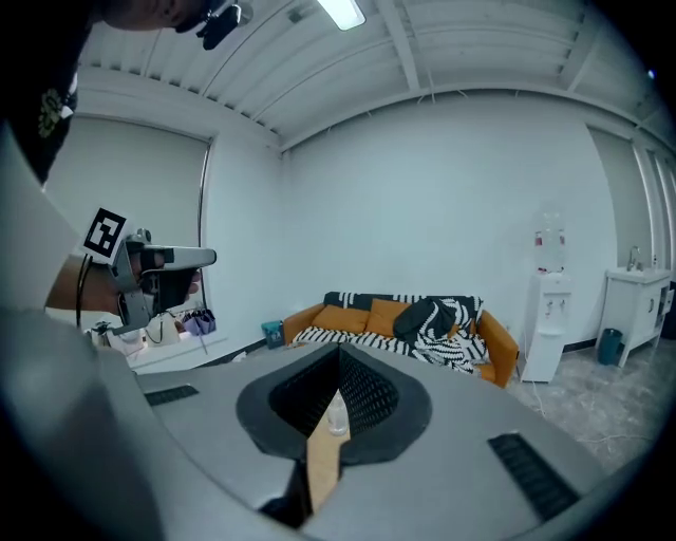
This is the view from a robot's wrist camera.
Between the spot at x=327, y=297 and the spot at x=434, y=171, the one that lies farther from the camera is the spot at x=327, y=297.
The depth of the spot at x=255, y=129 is 1.6 m.
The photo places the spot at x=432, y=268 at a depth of 1.3 m.
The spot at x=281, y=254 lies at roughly 2.2 m from the camera.
